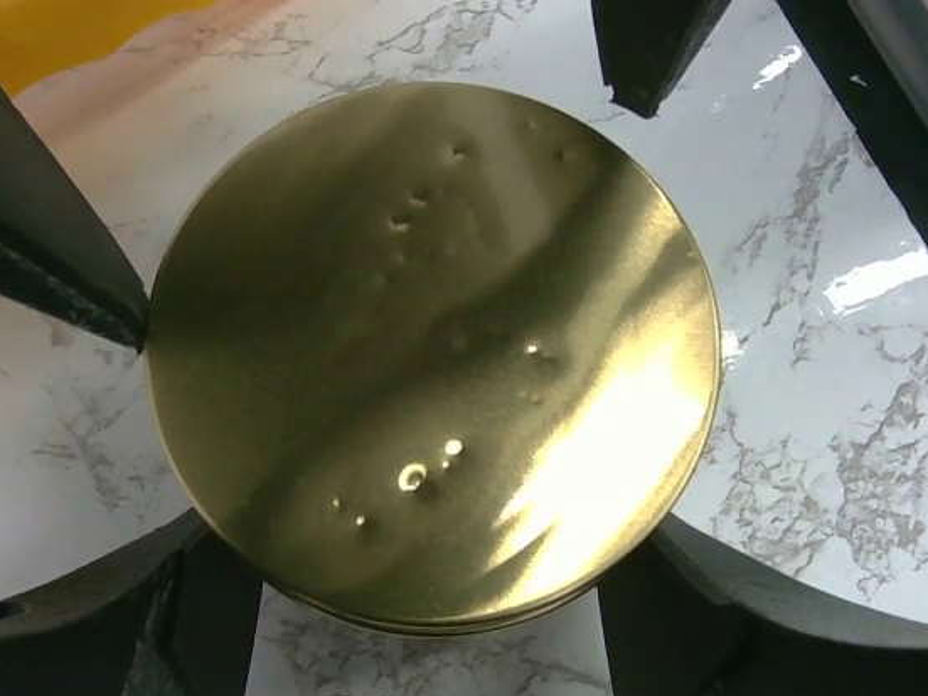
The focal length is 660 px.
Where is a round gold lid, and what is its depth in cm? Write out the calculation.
Pixel: (435, 366)
Endpoints: (237, 158), (629, 550)
Span in pixels = sqrt((629 - 237)**2 + (550 - 158)**2) = 554 px
Real span ~ 8.1 cm
Depth = focal length * real span / span in pixels = 660 * 8.1 / 554 = 9.6 cm
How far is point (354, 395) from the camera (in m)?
0.090
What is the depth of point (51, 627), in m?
0.069
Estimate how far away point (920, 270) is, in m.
0.169
